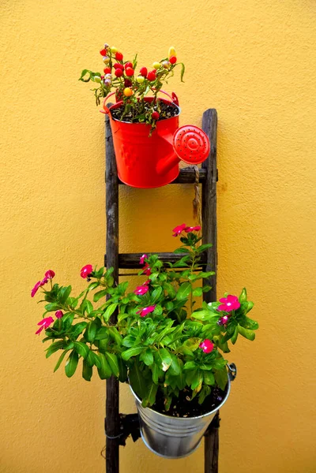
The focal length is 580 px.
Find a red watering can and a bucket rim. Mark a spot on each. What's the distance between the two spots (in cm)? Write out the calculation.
Red watering can: at (155, 147), depth ≈ 102.8 cm
Bucket rim: at (186, 418), depth ≈ 100.6 cm
Offset across the image ≈ 47.7 cm
Depth offset = 102.8 − 100.6 = 2.2 cm
Distance = √(offset across the image² + depth offset²) = √(47.7² + 2.2²) = 47.8 cm
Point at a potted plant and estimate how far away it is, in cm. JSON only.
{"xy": [152, 340], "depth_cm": 98.2}
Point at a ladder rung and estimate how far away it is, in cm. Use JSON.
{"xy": [136, 257], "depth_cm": 119.3}
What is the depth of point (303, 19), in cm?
118.4
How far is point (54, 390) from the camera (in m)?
1.37
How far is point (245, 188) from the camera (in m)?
1.26
